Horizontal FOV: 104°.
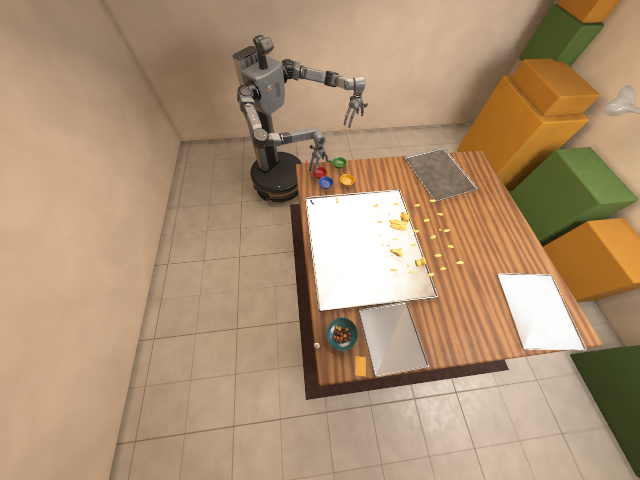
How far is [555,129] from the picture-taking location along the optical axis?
7.370 ft

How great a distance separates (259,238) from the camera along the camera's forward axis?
263.4cm

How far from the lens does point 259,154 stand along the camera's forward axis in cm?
252.5

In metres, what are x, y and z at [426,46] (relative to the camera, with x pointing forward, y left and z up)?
(2.674, -1.143, 2.077)

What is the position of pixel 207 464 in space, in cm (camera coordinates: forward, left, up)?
(175.2, 79.1, -157.9)

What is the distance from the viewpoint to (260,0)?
219.1cm

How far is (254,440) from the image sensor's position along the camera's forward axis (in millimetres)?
1822

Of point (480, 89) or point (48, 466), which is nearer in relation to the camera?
point (48, 466)

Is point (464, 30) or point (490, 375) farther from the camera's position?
point (464, 30)

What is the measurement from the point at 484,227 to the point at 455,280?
543 mm

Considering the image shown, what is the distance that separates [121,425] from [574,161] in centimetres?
425.2

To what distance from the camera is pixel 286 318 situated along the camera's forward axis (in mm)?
2244

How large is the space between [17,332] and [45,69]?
1545 millimetres

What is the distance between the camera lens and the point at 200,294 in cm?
233.3

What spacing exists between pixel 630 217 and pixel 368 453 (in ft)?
9.25

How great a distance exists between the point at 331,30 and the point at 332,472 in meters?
3.75

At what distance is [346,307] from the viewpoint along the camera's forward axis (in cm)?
156.1

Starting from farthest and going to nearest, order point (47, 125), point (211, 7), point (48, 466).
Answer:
point (211, 7) → point (47, 125) → point (48, 466)

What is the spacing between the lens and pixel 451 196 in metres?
2.02

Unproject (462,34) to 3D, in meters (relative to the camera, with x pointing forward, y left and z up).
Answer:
(2.617, -1.497, 2.158)

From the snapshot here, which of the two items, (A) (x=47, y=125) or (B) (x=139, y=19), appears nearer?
(A) (x=47, y=125)

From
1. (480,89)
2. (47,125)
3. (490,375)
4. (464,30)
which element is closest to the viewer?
(47,125)

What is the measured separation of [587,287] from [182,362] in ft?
11.39
